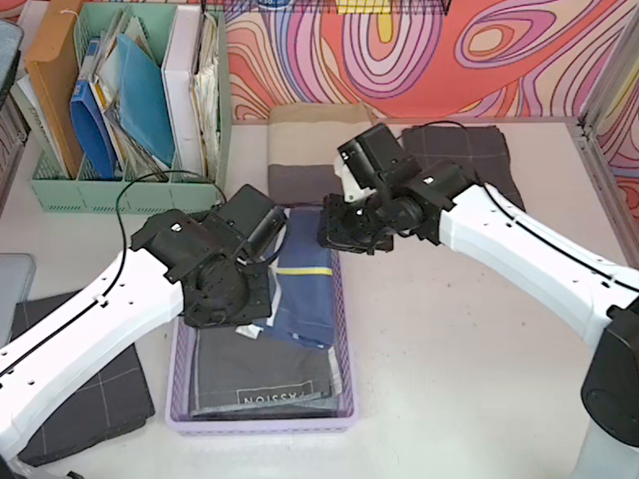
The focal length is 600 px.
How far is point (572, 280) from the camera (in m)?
0.507
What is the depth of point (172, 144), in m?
1.047
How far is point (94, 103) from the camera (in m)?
0.962
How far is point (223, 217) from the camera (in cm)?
60.3
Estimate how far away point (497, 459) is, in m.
0.839
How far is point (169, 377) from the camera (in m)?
0.814
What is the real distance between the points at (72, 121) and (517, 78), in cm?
85.4
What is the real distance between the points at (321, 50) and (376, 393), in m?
0.622
